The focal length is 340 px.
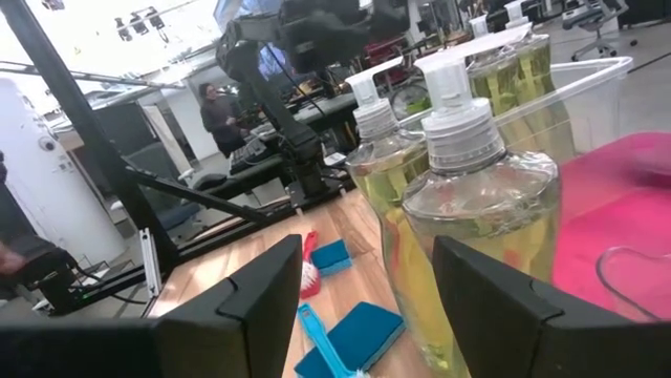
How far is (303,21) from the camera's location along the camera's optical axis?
1.365 feet

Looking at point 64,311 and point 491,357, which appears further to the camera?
point 64,311

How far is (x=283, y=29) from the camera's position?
0.421 meters

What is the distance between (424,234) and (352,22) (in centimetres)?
36.8

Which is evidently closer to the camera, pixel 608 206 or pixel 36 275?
pixel 608 206

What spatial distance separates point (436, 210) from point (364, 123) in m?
0.118

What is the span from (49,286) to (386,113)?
0.883 m

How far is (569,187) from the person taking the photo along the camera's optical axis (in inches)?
16.45

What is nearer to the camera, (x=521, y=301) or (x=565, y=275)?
(x=521, y=301)

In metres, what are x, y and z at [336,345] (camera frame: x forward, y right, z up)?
(0.365, -0.002, -0.168)

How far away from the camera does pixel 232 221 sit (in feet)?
2.739

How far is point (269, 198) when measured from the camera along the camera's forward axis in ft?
2.922

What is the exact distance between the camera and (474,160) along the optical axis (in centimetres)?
13.5

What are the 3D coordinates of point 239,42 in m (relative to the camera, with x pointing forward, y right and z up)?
(0.676, -0.197, 0.293)

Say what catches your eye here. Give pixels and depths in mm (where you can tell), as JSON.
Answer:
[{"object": "standing bottles", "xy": [473, 210], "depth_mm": 129}, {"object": "person", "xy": [215, 110]}]

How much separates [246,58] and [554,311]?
0.725m

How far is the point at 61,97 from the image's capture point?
595 mm

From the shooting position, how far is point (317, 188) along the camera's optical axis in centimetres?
81.6
